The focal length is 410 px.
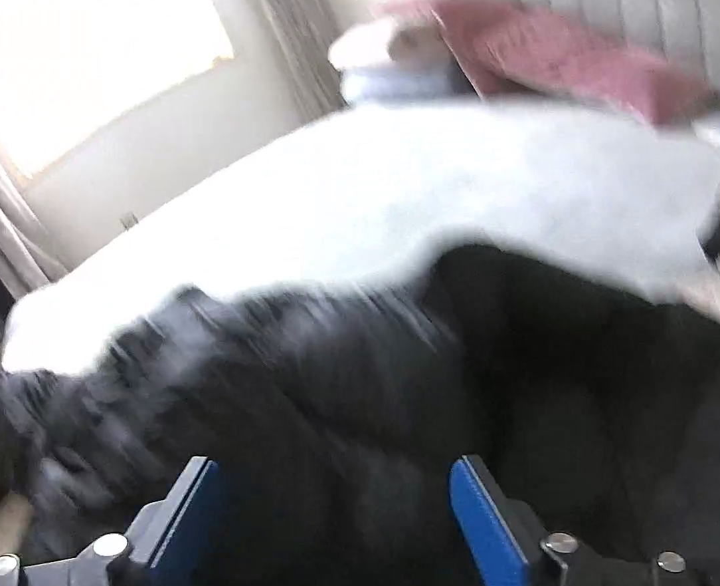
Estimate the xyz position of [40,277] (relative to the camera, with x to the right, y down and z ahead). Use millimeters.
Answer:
(-1503, -136, 1513)

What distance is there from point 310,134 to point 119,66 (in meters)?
1.300

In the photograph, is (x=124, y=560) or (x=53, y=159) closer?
(x=124, y=560)

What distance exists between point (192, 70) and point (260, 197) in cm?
151.9

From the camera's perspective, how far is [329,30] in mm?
2024

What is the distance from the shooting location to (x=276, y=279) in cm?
62.0

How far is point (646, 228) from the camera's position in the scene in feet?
1.450

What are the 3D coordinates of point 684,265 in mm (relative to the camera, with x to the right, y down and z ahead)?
(379, -48, 369)

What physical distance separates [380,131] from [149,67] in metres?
1.547

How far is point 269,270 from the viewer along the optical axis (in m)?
0.654

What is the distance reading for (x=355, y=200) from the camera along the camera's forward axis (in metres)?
0.770

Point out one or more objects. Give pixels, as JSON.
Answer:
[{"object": "bright window", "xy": [84, 21]}]

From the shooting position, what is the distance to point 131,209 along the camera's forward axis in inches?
76.64

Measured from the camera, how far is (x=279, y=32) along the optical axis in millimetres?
1896

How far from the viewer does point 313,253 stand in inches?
25.58

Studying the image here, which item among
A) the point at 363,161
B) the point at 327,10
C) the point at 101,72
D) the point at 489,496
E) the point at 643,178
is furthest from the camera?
the point at 327,10

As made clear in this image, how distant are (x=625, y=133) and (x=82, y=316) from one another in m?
1.312

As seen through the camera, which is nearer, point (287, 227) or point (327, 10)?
point (287, 227)
